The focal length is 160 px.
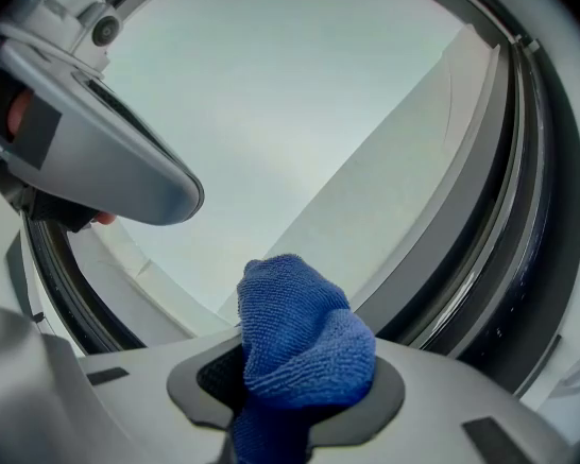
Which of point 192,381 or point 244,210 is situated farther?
point 244,210

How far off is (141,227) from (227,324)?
0.157m

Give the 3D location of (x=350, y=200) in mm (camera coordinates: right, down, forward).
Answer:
(52, -28, 135)

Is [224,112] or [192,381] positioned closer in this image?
[192,381]

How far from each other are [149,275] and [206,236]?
3.69 inches

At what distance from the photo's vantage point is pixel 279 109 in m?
0.134

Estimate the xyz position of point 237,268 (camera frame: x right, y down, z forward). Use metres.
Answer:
(-0.051, 0.035, 0.149)

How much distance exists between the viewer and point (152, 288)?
14.6cm

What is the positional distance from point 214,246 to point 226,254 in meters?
0.015

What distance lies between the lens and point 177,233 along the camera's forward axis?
15.1 cm

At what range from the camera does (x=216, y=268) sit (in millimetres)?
151

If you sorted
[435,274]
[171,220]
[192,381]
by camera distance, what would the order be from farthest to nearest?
[435,274]
[171,220]
[192,381]

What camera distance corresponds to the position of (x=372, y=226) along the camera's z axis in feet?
0.443

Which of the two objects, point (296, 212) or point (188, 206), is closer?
point (188, 206)

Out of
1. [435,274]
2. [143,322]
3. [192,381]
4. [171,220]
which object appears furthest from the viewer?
[143,322]

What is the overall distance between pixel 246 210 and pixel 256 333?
4.18 inches

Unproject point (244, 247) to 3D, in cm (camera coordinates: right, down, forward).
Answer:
(-4.2, 1.5, 14.7)

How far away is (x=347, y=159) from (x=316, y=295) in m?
0.117

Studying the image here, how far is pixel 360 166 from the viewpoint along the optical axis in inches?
5.20

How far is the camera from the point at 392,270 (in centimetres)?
12.2

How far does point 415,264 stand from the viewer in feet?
0.337

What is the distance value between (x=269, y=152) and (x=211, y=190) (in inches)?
2.58

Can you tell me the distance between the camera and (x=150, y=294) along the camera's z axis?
5.71 inches
